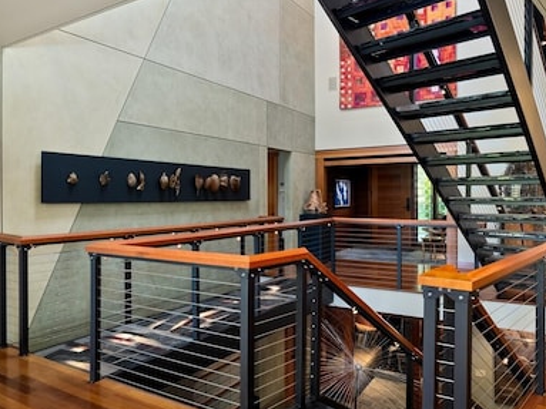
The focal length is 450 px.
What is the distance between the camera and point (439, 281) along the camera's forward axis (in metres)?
1.69

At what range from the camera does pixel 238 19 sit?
6.43 m

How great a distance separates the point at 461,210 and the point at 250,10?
14.2 feet

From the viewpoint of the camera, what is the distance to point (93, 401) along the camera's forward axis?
262 centimetres

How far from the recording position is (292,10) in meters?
7.83

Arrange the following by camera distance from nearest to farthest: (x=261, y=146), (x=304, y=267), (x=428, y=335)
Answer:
1. (x=428, y=335)
2. (x=304, y=267)
3. (x=261, y=146)

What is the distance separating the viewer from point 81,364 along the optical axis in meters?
3.36

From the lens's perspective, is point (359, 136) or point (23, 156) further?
point (359, 136)

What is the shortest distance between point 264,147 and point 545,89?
3946 millimetres

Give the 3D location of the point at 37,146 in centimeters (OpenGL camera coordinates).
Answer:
(-204, 51, -395)

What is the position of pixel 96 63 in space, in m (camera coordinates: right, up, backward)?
(-1.74, 1.40, -4.47)

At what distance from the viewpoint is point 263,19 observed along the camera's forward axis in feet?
23.0

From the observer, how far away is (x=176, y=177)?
5284mm

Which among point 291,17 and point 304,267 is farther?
point 291,17

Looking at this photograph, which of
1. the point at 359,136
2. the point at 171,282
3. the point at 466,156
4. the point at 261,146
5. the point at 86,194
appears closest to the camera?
the point at 466,156

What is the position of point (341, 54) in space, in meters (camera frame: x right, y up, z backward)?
(1.29, 2.81, -8.33)

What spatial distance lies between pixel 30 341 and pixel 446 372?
11.3 ft

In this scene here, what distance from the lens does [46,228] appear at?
13.3 feet

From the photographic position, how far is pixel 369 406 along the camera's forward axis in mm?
4937

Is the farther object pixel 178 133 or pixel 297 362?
pixel 178 133

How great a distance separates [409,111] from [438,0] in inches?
38.5

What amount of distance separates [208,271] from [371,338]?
99.3 inches

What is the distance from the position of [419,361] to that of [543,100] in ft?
8.61
